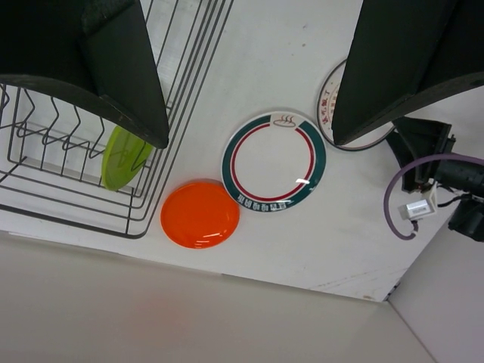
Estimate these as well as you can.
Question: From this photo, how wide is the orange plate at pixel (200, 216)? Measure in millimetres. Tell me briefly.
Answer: I'd estimate 150 millimeters.

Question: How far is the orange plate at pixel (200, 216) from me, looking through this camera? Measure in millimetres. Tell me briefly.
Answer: Roughly 586 millimeters from the viewpoint.

